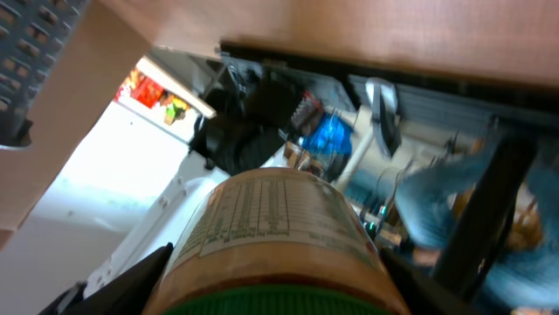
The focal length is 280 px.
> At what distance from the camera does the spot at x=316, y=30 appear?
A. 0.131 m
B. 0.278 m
B
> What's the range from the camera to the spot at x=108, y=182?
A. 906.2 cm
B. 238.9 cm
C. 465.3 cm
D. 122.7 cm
B
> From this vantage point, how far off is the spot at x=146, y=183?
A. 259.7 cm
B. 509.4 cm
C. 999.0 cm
A
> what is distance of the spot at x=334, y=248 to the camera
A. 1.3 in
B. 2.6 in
B
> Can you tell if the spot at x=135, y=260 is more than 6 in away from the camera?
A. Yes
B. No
A
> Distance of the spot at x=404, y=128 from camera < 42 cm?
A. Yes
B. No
A
